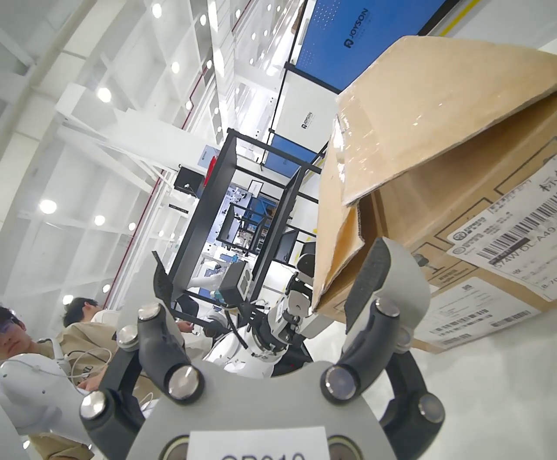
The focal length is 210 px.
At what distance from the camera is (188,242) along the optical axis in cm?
83.8

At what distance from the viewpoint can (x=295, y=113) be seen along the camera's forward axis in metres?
3.24

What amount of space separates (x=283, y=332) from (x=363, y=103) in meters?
0.30

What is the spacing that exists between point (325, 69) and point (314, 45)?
295 millimetres

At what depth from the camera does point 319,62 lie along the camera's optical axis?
2324mm

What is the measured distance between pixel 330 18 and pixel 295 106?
1.25 metres

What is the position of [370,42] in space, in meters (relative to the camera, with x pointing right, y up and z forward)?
(1.022, 1.865, 1.927)

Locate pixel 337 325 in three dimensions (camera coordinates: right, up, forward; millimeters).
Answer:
(148, -203, 452)

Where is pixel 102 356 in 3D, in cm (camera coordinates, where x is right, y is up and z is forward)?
(-61.2, -46.0, 76.9)

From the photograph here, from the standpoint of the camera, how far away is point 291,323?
0.29 meters

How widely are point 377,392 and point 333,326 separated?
169 millimetres

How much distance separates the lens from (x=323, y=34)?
201.9 centimetres

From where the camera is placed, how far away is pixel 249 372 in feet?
1.10

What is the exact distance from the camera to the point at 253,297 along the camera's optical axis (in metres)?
0.81

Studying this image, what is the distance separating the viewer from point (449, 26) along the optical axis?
4.707 feet

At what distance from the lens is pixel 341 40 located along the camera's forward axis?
201.5cm
